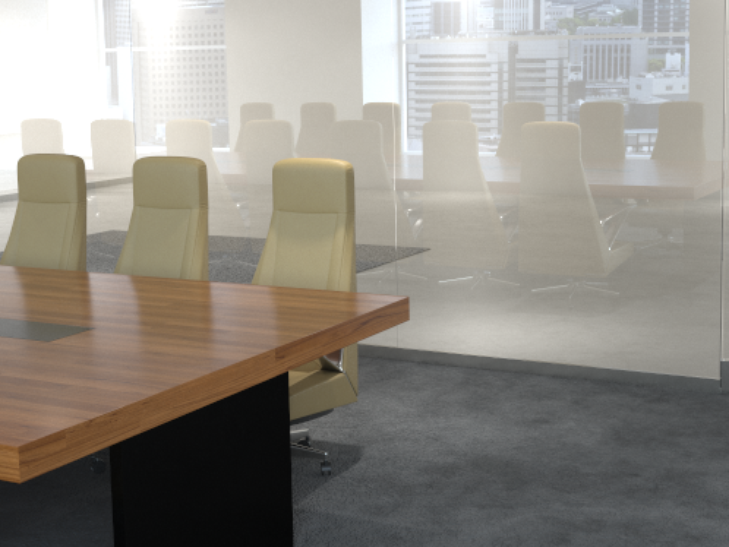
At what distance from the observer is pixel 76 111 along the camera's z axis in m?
9.08

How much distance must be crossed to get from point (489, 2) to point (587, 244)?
1518 mm

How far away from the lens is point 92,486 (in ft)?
19.3

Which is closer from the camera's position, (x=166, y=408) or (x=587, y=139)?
(x=166, y=408)

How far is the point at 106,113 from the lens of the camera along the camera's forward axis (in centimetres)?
896

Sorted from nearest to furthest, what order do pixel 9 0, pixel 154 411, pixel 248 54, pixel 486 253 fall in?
pixel 154 411 < pixel 486 253 < pixel 248 54 < pixel 9 0

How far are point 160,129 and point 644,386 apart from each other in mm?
3651

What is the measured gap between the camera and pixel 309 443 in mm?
6293

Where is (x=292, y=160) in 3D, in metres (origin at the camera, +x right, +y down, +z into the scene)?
(-0.35, -0.55, 6.32)

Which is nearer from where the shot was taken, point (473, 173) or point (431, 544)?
point (431, 544)

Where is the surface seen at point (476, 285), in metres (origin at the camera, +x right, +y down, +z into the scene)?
(0.67, 0.07, 7.82)

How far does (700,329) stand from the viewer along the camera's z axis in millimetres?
7207

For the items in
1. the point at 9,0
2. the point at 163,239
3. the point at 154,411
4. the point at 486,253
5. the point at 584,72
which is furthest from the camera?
the point at 9,0

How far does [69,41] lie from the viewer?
9016 mm

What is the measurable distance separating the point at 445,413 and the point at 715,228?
1.78 meters

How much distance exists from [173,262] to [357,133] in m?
1.93

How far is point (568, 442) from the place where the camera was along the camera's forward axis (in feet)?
20.9

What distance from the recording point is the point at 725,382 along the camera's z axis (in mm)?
7202

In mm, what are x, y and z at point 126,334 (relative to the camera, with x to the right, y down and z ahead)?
(-876, 223, 4790)

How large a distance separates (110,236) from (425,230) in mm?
2461

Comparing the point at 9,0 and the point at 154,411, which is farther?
the point at 9,0

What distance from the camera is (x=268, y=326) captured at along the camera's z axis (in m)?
4.87

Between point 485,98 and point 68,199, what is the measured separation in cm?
248
